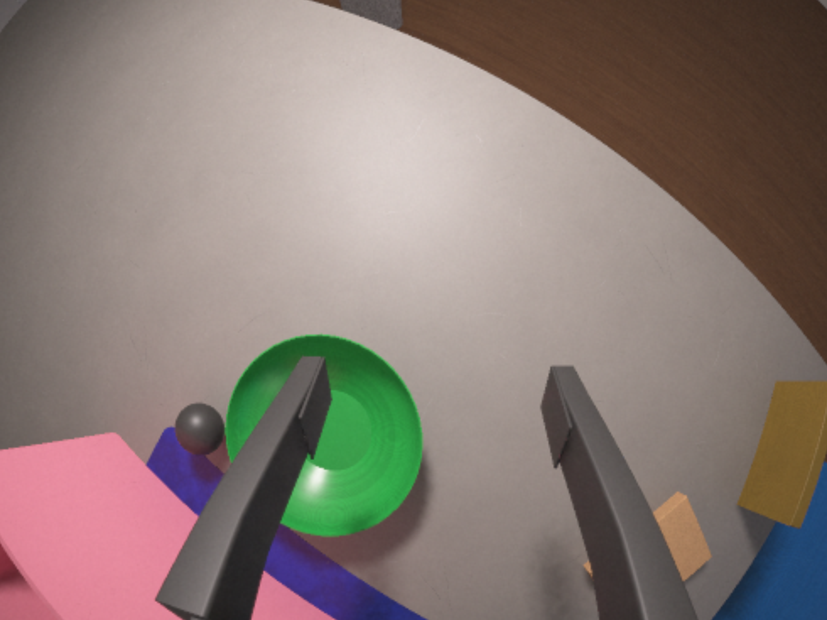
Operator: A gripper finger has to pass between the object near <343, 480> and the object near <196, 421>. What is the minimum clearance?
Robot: Approximately 1.9 cm.
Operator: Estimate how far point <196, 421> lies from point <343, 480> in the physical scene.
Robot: Approximately 11.4 cm.
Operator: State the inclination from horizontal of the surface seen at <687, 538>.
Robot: Approximately 0°.
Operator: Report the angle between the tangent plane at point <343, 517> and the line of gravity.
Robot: Approximately 39°.
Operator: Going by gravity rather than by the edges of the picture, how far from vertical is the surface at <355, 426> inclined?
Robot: Approximately 90°.
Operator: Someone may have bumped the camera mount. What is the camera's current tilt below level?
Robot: Approximately 81°.
